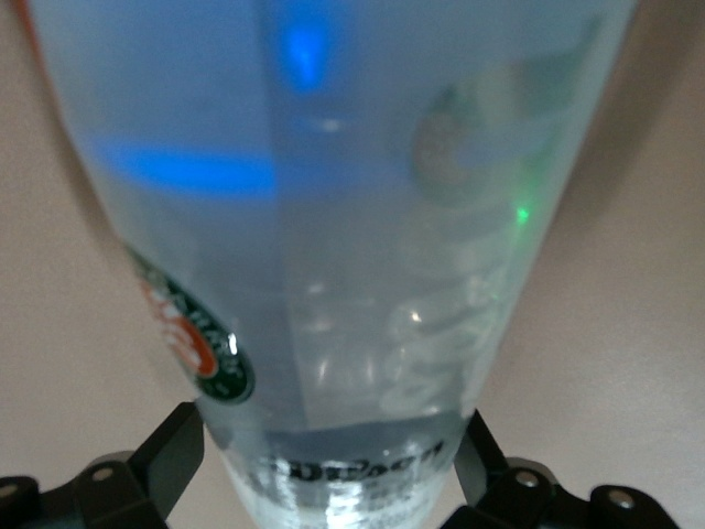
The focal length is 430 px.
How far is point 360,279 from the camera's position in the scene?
10.4 cm

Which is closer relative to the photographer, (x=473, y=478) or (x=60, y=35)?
(x=60, y=35)

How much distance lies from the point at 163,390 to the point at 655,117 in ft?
0.670

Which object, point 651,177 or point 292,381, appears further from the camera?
point 651,177

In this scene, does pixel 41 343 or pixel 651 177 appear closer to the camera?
pixel 651 177

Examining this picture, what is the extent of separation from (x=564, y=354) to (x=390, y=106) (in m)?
0.148

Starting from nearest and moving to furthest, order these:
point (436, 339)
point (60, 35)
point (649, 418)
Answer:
point (60, 35) < point (436, 339) < point (649, 418)

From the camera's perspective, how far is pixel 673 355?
194 millimetres

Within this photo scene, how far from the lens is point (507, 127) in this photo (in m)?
0.103

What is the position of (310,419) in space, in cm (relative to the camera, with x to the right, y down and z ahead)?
(-1.0, 3.4, 9.7)

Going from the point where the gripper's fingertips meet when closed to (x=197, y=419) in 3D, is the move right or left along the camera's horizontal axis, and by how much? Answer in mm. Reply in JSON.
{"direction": "left", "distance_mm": 44}

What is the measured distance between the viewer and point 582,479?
0.991 ft

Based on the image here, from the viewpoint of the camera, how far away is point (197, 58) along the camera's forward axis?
83 mm

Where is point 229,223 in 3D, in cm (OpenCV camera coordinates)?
(-2.8, -1.0, 9.4)

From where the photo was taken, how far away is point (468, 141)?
101 millimetres

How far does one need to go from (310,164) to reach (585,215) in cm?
9.2

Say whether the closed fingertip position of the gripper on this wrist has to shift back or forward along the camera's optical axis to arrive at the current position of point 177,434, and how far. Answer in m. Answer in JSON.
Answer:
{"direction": "back", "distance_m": 0.034}

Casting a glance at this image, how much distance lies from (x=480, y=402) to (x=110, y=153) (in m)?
0.190

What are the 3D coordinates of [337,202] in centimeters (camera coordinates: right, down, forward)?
(-0.4, -1.5, 9.8)

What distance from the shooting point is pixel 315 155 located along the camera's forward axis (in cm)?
9.3

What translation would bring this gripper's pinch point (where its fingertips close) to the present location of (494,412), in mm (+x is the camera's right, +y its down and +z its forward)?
(82, 12, 57)

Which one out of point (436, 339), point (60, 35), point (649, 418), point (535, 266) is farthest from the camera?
point (649, 418)

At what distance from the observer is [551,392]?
0.211 meters

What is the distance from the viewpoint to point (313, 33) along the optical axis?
8.2cm

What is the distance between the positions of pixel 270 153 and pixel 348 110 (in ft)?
0.062

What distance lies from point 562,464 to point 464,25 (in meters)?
0.285

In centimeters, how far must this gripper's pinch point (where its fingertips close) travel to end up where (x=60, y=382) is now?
11.6
